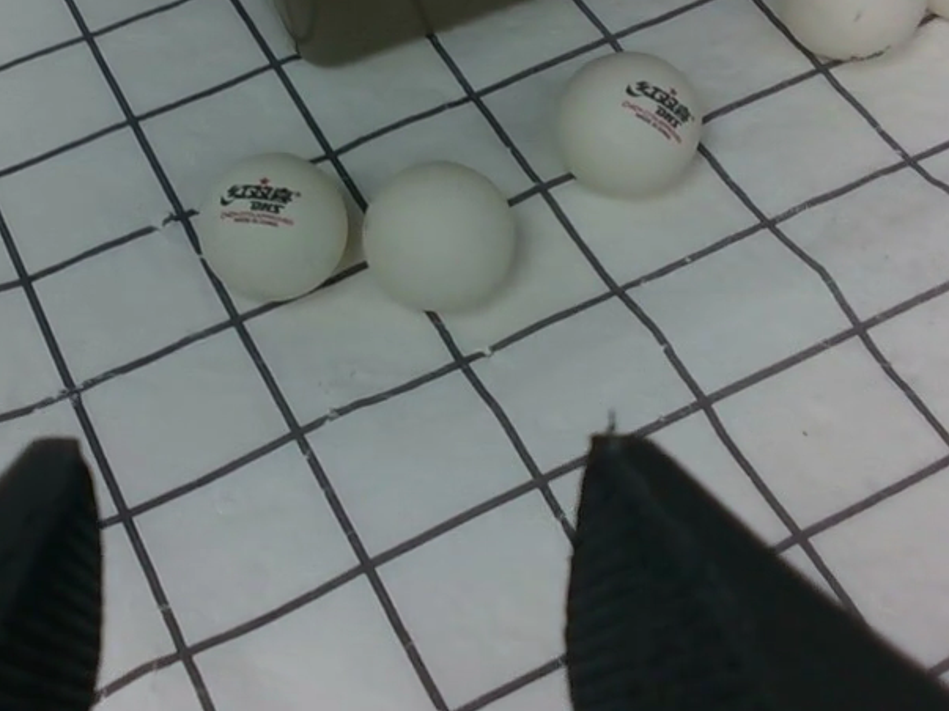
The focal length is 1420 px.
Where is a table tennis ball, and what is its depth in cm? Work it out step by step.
Location: (441, 230)
Edge pixels: (362, 236), (516, 236)
Apparent size = 516 − 362 = 154 px
Physical size ≈ 4.0 cm
Depth = focal length × physical size / apparent size = 1420 × 4.0 / 154 = 36.9 cm
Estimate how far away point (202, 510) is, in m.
0.350
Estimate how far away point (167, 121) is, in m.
0.425
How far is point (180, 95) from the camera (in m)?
0.430
